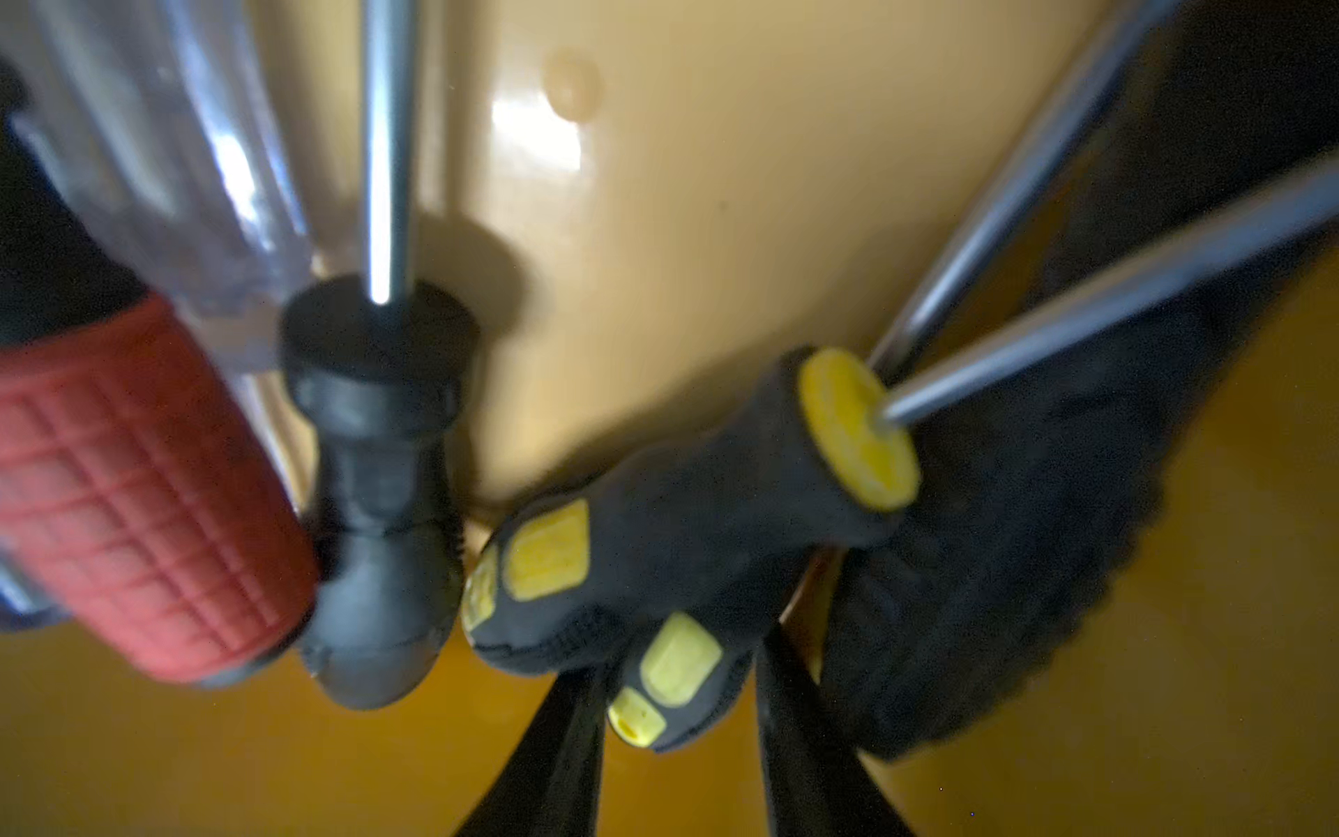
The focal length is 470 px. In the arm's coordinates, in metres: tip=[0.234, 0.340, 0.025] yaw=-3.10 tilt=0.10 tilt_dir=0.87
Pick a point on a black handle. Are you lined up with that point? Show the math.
Black handle: pixel (377, 470)
Where the gripper would land: (670, 671)
Error right in the picture ≈ -0.042 m
Error up in the picture ≈ 0.051 m
Picture right, in the arm's axes = (cos(yaw), sin(yaw)) = (cos(-3.10), sin(-3.10)) = (-0.999, -0.042)
Picture up, in the arm's axes = (-sin(yaw), cos(yaw)) = (0.042, -0.999)
Move = error right × picture right + error up × picture up = -0.042 × (-0.999, -0.042) + 0.051 × (0.042, -0.999) = (0.044, -0.049) m
Goal = tip + move = (0.234, 0.340) + (0.044, -0.049) = (0.278, 0.291) m
Distance to move = √(0.044² + (-0.049)²) = 0.066 m
Lined up (within 0.02 m)? 0.066 ≥ 0.02, so no
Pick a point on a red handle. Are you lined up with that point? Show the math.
Red handle: pixel (138, 492)
Where the gripper would land: (670, 671)
Error right in the picture ≈ -0.059 m
Error up in the picture ≈ 0.057 m
Picture right, in the arm's axes = (cos(yaw), sin(yaw)) = (cos(-3.10), sin(-3.10)) = (-0.999, -0.042)
Picture up, in the arm's axes = (-sin(yaw), cos(yaw)) = (0.042, -0.999)
Move = error right × picture right + error up × picture up = -0.059 × (-0.999, -0.042) + 0.057 × (0.042, -0.999) = (0.061, -0.054) m
Goal = tip + move = (0.234, 0.340) + (0.061, -0.054) = (0.295, 0.286) m
Distance to move = √(0.061² + (-0.054)²) = 0.081 m
Lined up (within 0.02 m)? 0.081 ≥ 0.02, so no
